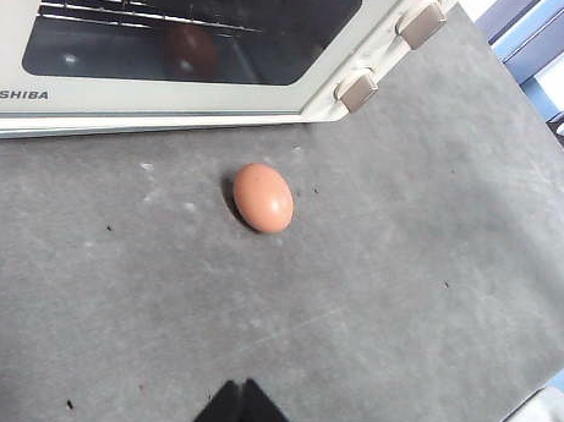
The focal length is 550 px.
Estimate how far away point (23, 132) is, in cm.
35.1
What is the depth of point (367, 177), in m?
0.58
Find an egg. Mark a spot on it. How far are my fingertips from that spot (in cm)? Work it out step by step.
Where the fingertips would meet: at (246, 394), depth ~ 12.3 cm
Egg: at (261, 190), depth ~ 43.1 cm
Ahead = object depth - fingertip depth = 43.1 - 12.3 = 30.8 cm
Right of the fingertips ~ 1.4 cm
Down from the fingertips ~ -8.5 cm
Total distance = sqrt(ahead**2 + right**2 + down**2) = sqrt(30.8**2 + 1.4**2 + (-8.5)**2) = 32.0 cm
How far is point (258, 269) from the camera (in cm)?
43.2
